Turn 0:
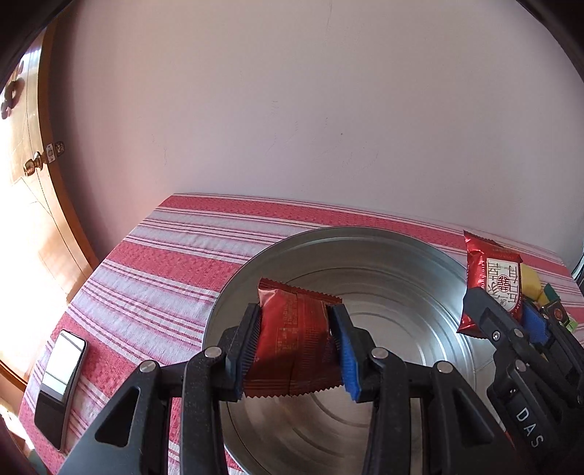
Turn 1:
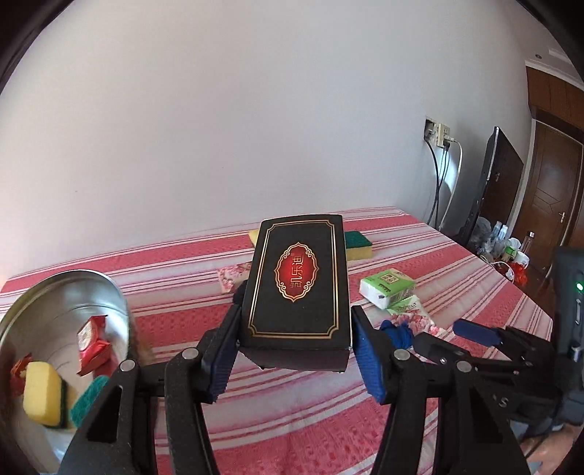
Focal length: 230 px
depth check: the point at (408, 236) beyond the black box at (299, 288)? Yes.
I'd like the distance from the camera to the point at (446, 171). 68.3 cm.
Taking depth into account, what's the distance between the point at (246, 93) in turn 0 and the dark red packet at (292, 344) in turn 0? 39.0 cm.
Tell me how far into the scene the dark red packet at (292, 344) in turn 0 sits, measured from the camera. 9.2 cm.
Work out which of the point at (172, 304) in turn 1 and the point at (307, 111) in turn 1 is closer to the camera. The point at (172, 304) in turn 1.
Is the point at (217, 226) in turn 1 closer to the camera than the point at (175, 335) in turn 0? No.
